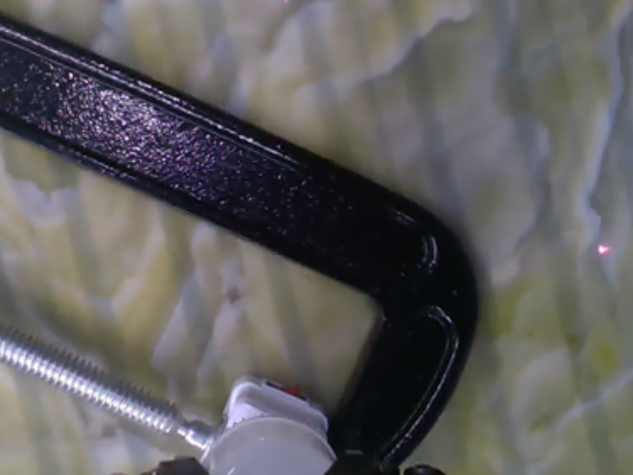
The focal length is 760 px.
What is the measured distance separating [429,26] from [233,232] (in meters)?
0.12

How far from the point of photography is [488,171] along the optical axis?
13.32 inches

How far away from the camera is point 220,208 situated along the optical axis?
0.32 meters

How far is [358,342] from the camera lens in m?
0.34

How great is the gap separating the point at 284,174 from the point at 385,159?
1.83 inches

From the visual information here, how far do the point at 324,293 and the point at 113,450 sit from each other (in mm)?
117

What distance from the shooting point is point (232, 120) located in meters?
0.32

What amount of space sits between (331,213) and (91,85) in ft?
0.37

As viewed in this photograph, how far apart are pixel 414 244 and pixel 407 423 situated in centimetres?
7.6

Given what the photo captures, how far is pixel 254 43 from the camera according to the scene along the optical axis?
13.01 inches

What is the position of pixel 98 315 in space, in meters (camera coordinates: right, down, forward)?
(-0.096, 0.034, 0.331)

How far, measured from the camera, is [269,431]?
223mm

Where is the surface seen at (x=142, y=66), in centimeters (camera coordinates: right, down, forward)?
(-7.5, -7.3, 32.8)

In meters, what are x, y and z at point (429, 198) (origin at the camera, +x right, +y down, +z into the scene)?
(0.049, -0.017, 0.337)

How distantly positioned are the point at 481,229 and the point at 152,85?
6.09 inches

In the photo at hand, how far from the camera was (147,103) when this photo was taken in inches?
12.48

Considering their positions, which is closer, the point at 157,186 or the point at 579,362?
the point at 157,186

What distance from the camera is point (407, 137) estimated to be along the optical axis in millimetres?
336

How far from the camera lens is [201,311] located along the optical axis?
333mm

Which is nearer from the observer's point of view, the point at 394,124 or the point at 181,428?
the point at 181,428
